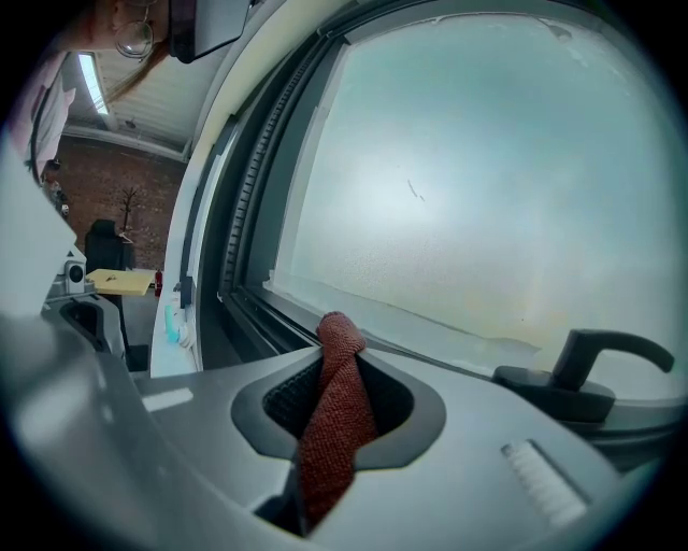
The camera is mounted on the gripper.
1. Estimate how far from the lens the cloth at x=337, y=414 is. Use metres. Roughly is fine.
I'd say 0.07 m.
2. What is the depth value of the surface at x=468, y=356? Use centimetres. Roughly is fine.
The surface at x=468, y=356 sits about 11 cm away.
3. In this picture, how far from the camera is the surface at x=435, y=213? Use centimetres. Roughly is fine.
I'd estimate 14 cm.
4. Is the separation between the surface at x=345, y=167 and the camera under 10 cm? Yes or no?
No.
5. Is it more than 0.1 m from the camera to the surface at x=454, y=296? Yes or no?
Yes.
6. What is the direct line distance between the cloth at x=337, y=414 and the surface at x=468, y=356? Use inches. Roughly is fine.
Best guess: 5 in.
